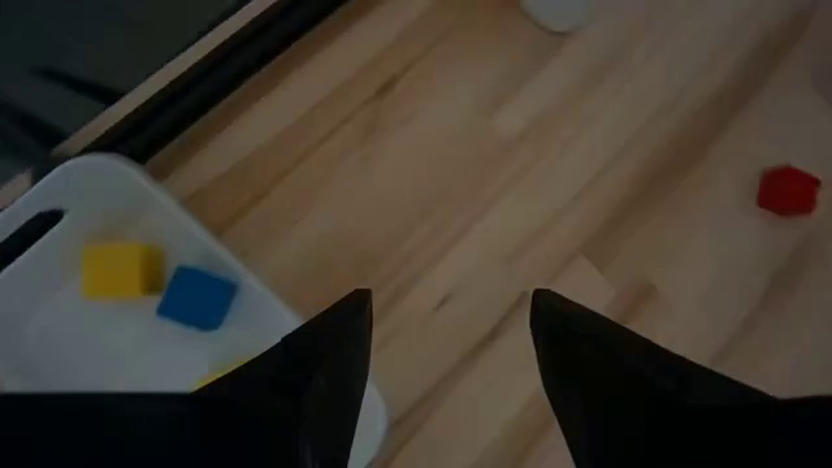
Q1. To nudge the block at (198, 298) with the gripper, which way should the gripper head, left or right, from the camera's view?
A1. left

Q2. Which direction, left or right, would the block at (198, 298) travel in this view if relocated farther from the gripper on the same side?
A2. left

